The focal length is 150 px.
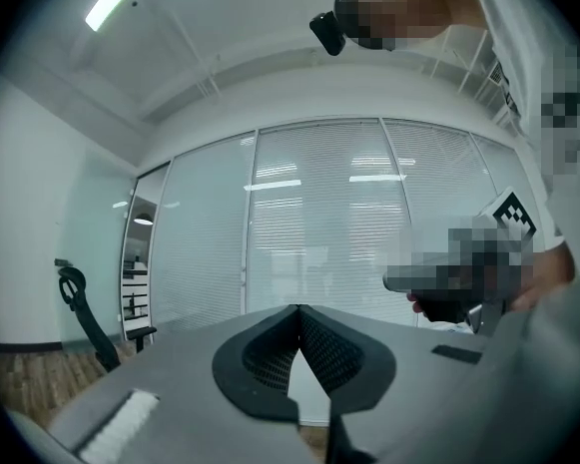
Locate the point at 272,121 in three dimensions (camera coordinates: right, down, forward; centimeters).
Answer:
(-17.3, -103.6, 121.5)

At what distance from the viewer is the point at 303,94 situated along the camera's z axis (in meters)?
1.23

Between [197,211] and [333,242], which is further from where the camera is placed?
[197,211]

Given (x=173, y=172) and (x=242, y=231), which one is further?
(x=173, y=172)

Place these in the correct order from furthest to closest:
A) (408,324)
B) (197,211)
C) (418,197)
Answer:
(197,211) → (418,197) → (408,324)

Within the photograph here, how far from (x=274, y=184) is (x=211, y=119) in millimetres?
1356

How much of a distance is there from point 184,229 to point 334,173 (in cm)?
128.8

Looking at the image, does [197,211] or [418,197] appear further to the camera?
[197,211]

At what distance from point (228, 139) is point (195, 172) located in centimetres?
45.2

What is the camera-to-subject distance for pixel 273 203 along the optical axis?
1.03 metres

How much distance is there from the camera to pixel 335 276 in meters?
0.84

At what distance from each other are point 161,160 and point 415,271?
2.42 metres

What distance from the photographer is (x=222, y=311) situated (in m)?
0.92

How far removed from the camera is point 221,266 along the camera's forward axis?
99.7 centimetres

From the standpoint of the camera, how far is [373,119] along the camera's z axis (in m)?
1.02

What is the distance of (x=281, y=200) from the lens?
102.4 centimetres

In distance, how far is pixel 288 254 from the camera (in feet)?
3.06

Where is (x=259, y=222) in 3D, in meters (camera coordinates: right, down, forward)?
(-0.213, -0.069, 1.020)

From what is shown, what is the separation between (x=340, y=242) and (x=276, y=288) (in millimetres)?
490

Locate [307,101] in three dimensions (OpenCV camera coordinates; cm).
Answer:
(16.8, -129.0, 119.8)

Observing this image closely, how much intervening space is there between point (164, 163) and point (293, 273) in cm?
200.1

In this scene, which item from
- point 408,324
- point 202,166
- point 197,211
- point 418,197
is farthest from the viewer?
point 202,166

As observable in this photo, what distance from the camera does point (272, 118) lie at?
1225 mm
